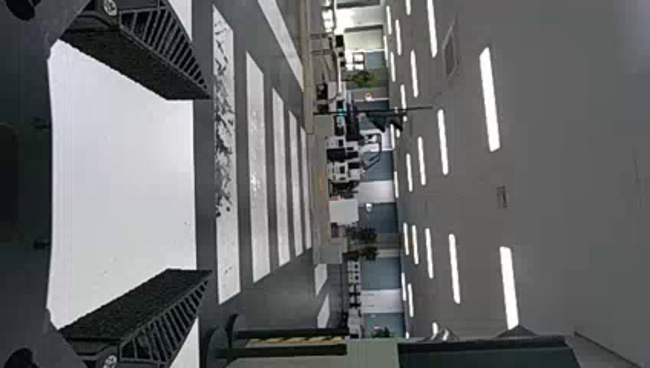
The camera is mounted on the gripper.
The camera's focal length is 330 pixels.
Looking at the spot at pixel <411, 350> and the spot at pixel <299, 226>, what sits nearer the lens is the spot at pixel <411, 350>.
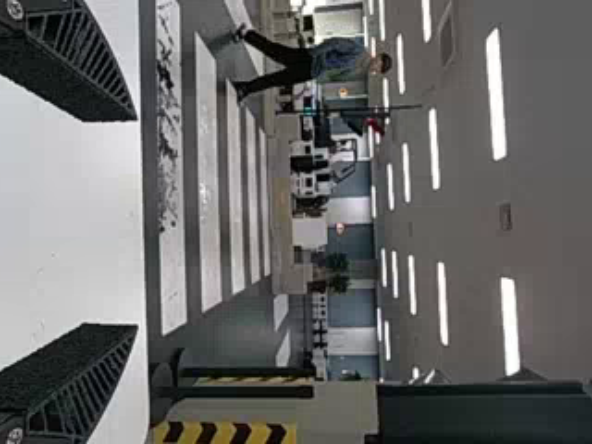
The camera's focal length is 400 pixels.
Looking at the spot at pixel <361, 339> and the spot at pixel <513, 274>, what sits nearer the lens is the spot at pixel <513, 274>.
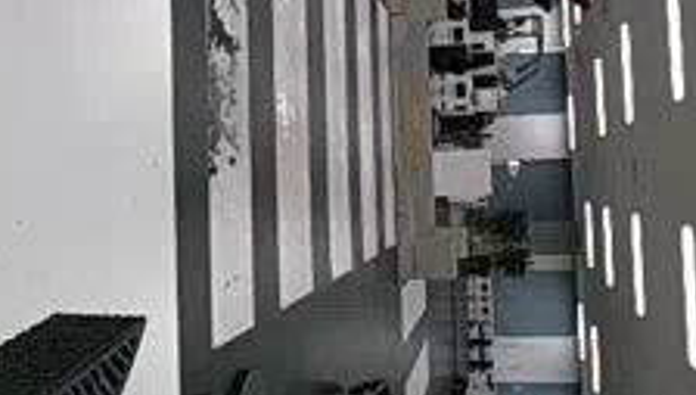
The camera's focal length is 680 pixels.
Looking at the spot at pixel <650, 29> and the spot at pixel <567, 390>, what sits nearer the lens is the spot at pixel <650, 29>.
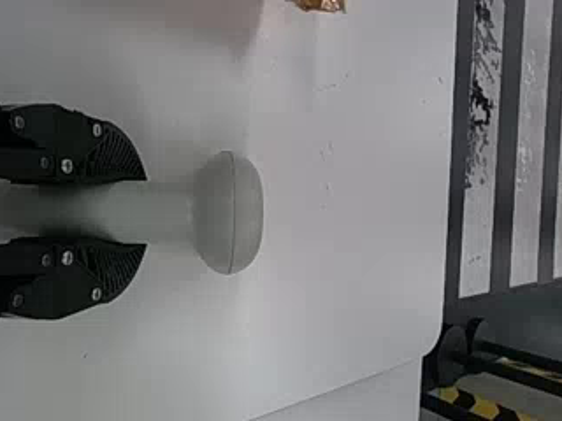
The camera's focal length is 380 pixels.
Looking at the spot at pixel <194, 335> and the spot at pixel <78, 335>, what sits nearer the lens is the spot at pixel <78, 335>.
